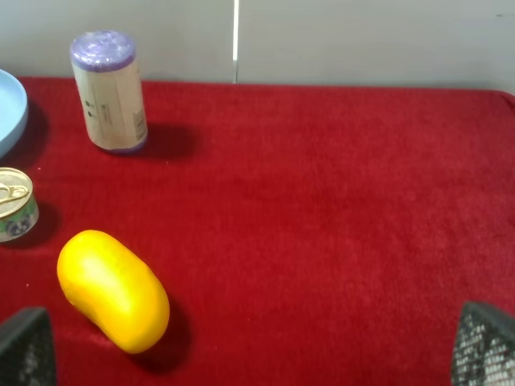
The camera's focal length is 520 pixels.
Input: The can at pixel (0, 207) closer than 600 mm to the fingertips?
Output: Yes.
